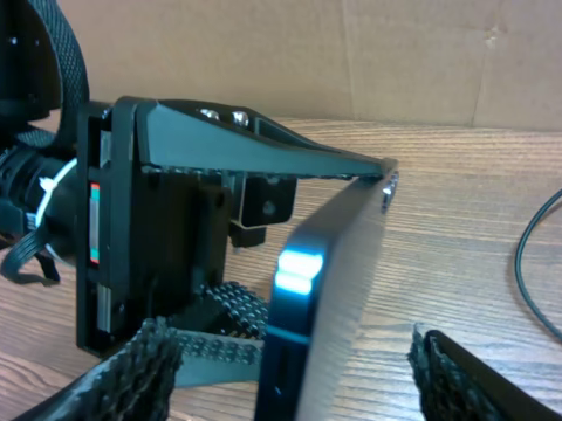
Q: Which object has the greater depth, point column 440, row 59 or point column 526, row 256?
[A] point column 440, row 59
[B] point column 526, row 256
A: [A]
Q: Camera-to-point column 341, row 395 range?
[A] 0.57 m
[B] 0.30 m
A: [B]
Q: What depth does the camera see point column 112, row 284 at?
[A] 0.14 m
[B] 0.30 m
[C] 0.65 m
[D] 1.41 m
A: [A]
Q: closest to cam between point column 388, row 294 and point column 374, row 69?
[A] point column 388, row 294
[B] point column 374, row 69
A: [A]
Q: Tell me the distance between point column 112, row 284 and point column 526, row 256.
[A] 0.34 m
[B] 1.08 m
[C] 0.61 m
A: [A]
Q: i need the depth for point column 514, row 41
[A] 0.13 m
[B] 0.21 m
[C] 0.08 m
[D] 0.35 m
A: [D]
Q: How much distance lies between point column 514, row 41 and point column 388, row 294, point to point?
[A] 0.08 m
[B] 0.27 m
[C] 0.15 m
A: [B]
Q: Can you estimate how far point column 440, row 59 is from point column 341, row 395?
[A] 0.34 m
[B] 0.20 m
[C] 1.00 m
[D] 0.58 m
A: [A]
